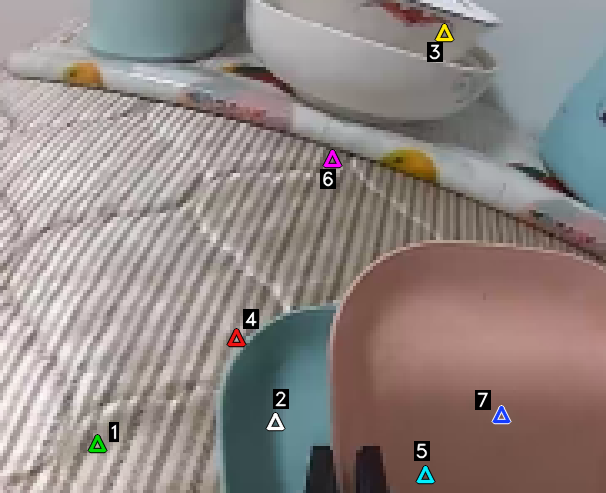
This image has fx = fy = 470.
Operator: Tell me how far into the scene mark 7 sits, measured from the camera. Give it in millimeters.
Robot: 146
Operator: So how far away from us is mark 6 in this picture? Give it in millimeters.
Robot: 304
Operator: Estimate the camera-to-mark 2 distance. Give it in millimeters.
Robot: 154
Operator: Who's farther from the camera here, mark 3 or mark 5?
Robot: mark 3
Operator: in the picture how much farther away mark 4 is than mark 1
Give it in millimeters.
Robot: 45
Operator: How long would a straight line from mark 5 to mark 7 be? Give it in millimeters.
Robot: 39
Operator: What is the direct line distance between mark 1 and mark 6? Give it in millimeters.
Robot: 222
